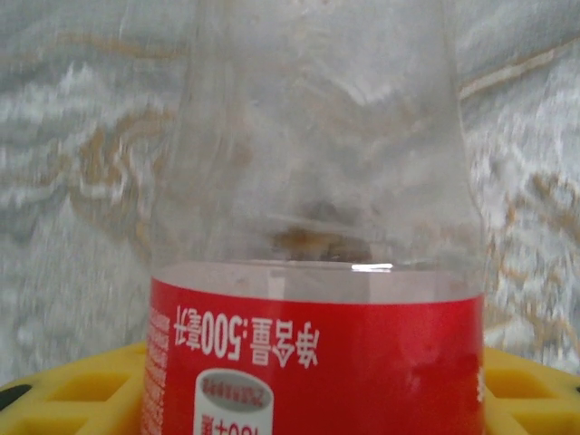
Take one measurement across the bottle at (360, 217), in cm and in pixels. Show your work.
Real size: about 9.9 cm
Edge pixels: (152, 217), (480, 217)
Size in pixels = 480 - 152 = 328 px
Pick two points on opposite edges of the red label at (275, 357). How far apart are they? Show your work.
Real size: about 5.3 cm
Edge pixels: (148, 357), (481, 357)
Size in pixels = 481 - 148 = 333 px
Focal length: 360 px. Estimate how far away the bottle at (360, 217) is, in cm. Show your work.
Distance from the camera = focal length * real size / size in pixels = 360 * 9.9 / 328 = 10.9 cm
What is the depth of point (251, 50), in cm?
10.7
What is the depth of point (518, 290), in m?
0.11
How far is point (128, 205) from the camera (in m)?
0.10
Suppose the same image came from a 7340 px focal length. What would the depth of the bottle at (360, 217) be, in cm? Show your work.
Distance from the camera = focal length * real size / size in pixels = 7340 * 9.9 / 328 = 221.5 cm
